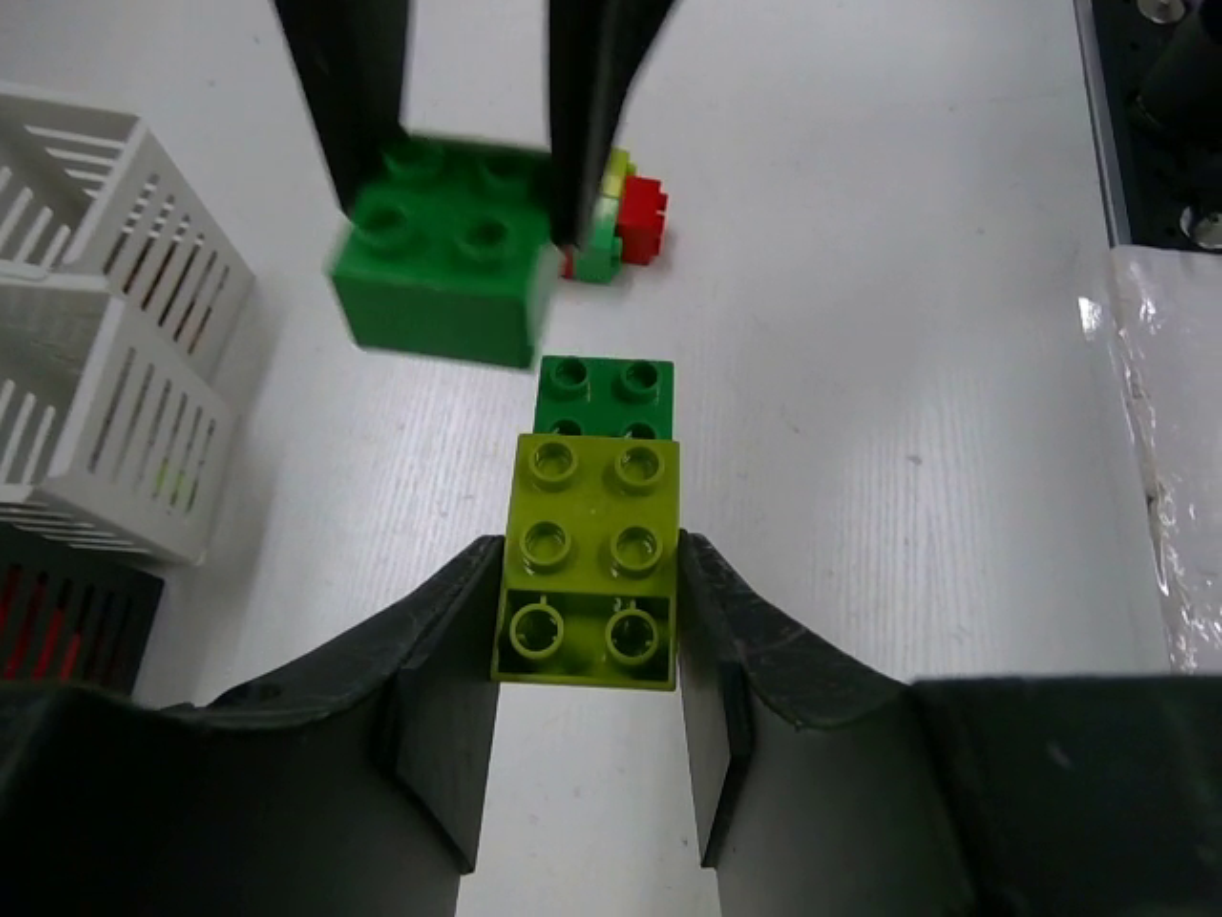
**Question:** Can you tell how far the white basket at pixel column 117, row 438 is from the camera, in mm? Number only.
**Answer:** 274

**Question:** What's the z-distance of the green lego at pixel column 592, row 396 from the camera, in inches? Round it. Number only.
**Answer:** 6

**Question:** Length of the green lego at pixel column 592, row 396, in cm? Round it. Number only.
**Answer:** 3

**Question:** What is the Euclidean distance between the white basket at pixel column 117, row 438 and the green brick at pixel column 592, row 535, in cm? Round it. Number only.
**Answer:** 23

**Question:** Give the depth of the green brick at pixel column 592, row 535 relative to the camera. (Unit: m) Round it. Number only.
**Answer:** 0.13

